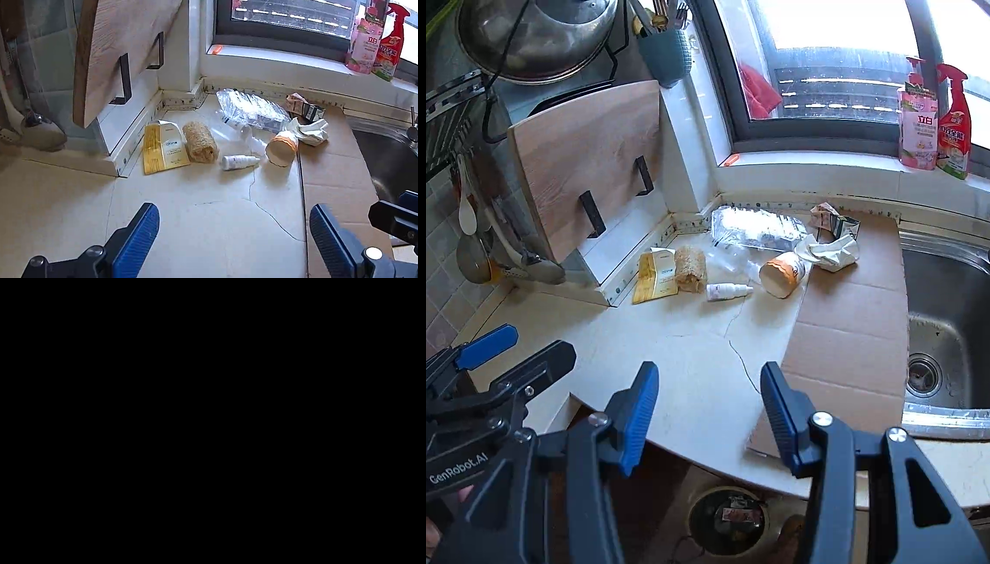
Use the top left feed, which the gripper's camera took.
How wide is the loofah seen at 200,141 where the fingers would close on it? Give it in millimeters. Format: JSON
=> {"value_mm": 55}
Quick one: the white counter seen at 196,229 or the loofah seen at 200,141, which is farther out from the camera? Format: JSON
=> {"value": "loofah"}
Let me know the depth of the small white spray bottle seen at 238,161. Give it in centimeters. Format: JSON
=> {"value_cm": 41.3}
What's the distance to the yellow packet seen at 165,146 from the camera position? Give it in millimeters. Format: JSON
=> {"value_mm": 455}
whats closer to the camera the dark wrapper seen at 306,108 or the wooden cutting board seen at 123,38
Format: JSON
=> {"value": "wooden cutting board"}
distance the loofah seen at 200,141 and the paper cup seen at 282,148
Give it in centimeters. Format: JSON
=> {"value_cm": 15.4}
